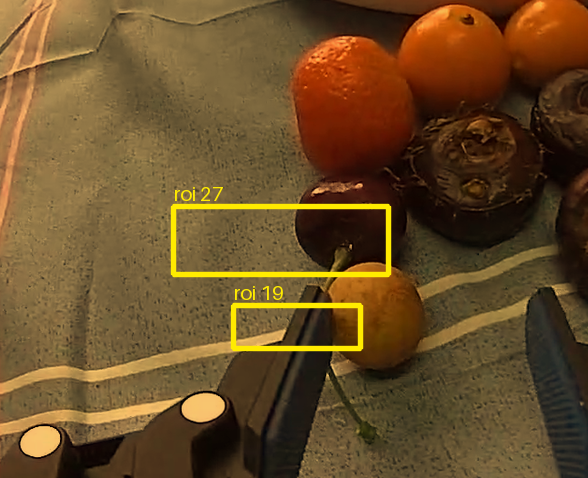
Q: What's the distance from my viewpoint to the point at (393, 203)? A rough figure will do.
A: roughly 14 cm
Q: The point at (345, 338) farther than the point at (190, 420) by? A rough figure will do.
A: roughly 5 cm
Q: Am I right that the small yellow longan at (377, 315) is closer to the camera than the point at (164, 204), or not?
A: yes
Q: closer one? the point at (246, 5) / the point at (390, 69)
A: the point at (390, 69)
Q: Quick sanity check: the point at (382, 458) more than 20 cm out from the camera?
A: no
